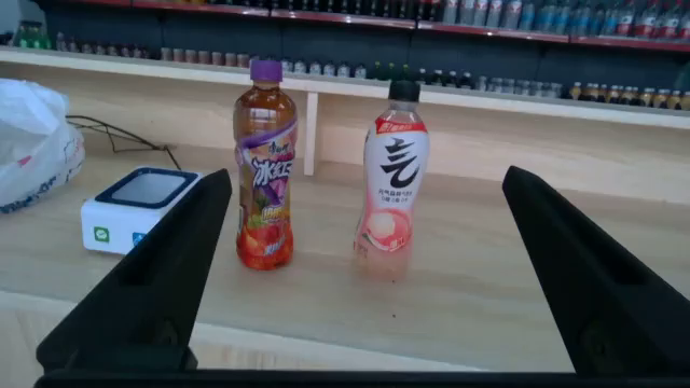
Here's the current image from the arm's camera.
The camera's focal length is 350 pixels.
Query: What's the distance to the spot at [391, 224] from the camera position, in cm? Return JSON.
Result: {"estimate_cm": 36.6}
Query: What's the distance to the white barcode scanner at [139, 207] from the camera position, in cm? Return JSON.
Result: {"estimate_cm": 37.8}
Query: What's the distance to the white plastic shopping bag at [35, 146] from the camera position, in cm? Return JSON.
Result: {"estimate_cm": 52.7}
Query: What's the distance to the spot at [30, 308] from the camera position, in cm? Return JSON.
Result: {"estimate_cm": 32.5}
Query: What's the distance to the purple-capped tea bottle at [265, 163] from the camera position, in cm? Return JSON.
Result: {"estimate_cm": 33.4}
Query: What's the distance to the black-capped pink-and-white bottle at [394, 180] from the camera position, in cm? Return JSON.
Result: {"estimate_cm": 34.6}
